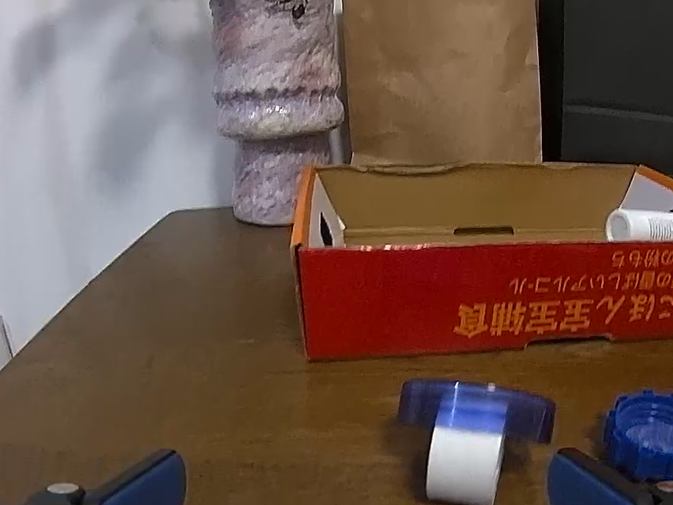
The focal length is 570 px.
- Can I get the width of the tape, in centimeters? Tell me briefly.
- Around 2.7 centimetres across.
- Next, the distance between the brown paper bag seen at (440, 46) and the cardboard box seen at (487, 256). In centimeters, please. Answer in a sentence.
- The distance is about 33.4 centimetres.
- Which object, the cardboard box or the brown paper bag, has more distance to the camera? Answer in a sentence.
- That would be the brown paper bag.
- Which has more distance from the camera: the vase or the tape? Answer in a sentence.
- The vase, it's more distant.
